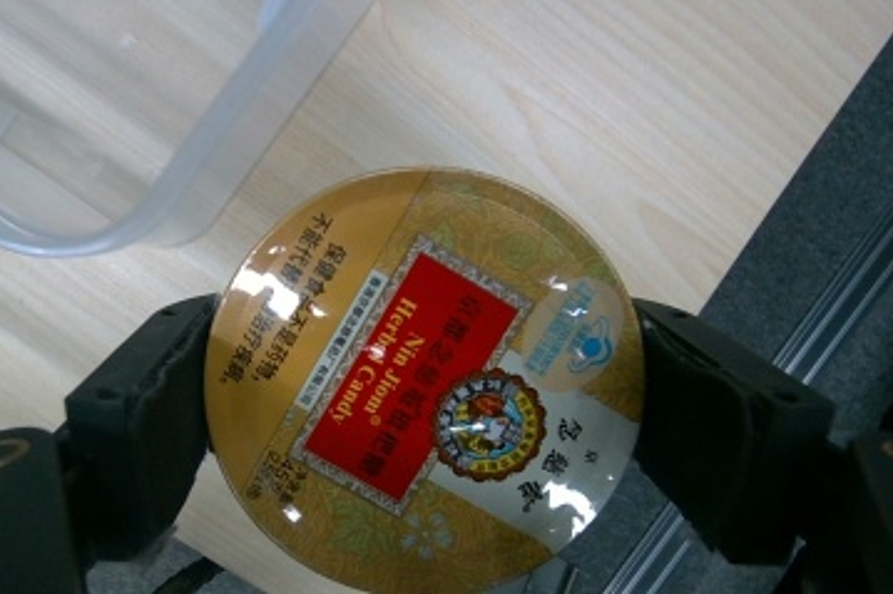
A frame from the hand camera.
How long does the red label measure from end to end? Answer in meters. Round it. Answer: 0.03 m
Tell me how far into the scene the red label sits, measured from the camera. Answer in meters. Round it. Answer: 0.07 m
